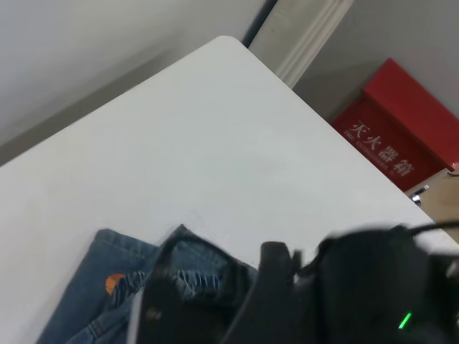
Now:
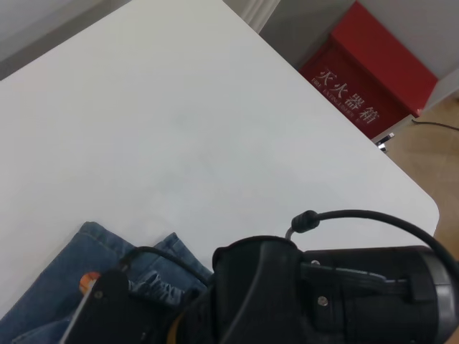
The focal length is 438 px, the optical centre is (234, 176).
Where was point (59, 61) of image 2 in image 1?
[111, 116]
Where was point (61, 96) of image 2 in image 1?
[111, 148]
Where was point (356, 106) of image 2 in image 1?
[389, 158]
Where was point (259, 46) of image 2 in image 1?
[295, 102]
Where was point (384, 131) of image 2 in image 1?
[419, 184]
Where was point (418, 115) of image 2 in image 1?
[454, 169]
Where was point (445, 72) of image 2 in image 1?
out of view
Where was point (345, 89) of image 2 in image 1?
[378, 141]
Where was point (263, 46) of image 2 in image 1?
[299, 102]
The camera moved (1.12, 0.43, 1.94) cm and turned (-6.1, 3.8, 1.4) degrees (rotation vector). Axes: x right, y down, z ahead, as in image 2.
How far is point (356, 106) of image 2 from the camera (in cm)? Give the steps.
In image 1: (389, 158)
Lens distortion: small
With the camera's turn undone = (389, 158) rotated by (6.1, -3.8, -1.4) degrees = (357, 108)
Parallax in y = 108 - 106 = 2 px, too small to triangulate
Depth by eye: about 145.1 cm
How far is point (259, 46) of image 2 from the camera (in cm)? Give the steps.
In image 1: (295, 102)
Lens distortion: small
With the camera's turn undone = (295, 102) rotated by (6.1, -3.8, -1.4) degrees = (264, 53)
Parallax in y = 53 - 46 = 7 px, too small to triangulate
Depth by eye: about 75.6 cm
